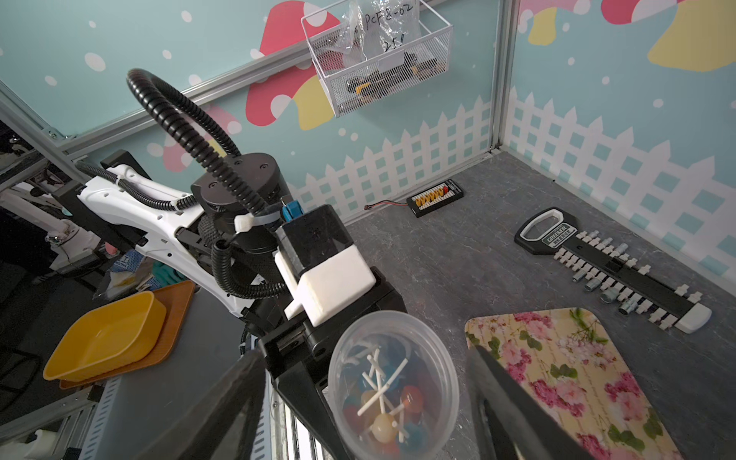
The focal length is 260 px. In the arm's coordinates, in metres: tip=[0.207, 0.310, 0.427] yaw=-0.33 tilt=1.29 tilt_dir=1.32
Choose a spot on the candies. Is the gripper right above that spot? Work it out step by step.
Candies: at (385, 403)
Where the gripper would land: (378, 393)
Offset right in the picture ≈ 0.002 m
Offset up in the picture ≈ -0.003 m
Picture right, in the arm's axes = (cos(yaw), sin(yaw)) = (cos(-0.33), sin(-0.33)) = (0.946, -0.324)
Picture up, in the arm's axes = (-sin(yaw), cos(yaw)) = (0.324, 0.946)
Move = offset right · picture right + offset up · picture up = 0.002 · (0.946, -0.324) + (-0.003) · (0.324, 0.946) = (0.001, -0.003) m
Target = tip + move = (0.207, 0.310) + (0.001, -0.003) = (0.208, 0.307) m
Distance to move = √(0.001² + (-0.003)²) = 0.003 m
Lined up (within 0.02 m)? 0.003 < 0.02, so yes
